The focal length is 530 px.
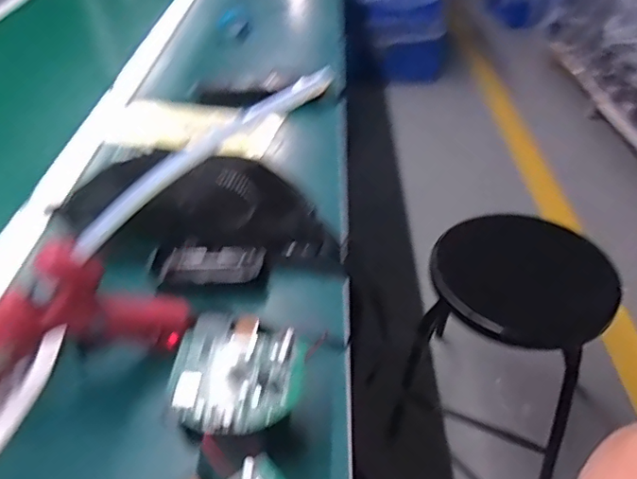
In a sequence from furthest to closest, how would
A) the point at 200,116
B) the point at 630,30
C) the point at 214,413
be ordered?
the point at 630,30
the point at 200,116
the point at 214,413

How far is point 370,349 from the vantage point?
967mm

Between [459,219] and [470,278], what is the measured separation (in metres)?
0.964

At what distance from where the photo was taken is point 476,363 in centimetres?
129.6

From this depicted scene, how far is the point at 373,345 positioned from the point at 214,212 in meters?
0.508

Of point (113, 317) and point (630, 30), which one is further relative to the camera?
point (630, 30)

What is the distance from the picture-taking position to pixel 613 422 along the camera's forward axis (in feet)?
3.993

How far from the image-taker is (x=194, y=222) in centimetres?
57.1

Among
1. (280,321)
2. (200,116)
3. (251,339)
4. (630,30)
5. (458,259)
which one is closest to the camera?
(251,339)

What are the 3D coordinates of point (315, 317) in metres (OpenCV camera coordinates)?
(-0.003, 0.072, 0.488)

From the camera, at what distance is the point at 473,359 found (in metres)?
1.304

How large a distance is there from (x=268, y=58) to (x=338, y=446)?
0.877m

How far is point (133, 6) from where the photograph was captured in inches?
87.92

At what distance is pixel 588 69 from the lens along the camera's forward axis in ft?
7.252

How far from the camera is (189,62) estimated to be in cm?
106.0

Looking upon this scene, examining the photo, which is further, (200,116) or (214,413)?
(200,116)

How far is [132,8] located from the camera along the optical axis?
2.220 m

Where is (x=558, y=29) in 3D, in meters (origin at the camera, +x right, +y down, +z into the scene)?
(1.130, -0.988, 2.493)

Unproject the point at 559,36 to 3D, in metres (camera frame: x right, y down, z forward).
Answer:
(1.128, -0.947, 2.469)

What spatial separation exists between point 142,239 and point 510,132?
1.981 meters

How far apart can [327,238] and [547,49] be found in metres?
2.512

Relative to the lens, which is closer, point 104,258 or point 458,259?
point 104,258

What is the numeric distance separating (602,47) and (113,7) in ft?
6.405
